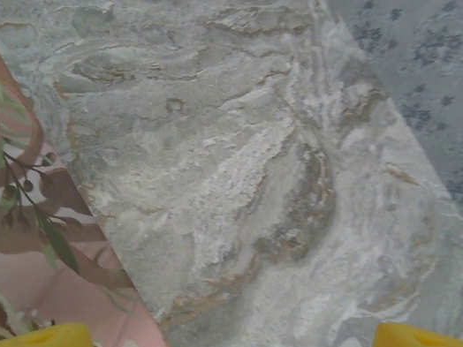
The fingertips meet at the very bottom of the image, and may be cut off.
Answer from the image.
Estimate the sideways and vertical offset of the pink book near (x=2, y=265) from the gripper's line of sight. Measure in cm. left: 7.5 cm and up: 0.8 cm
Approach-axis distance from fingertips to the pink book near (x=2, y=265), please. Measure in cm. 2.4 cm
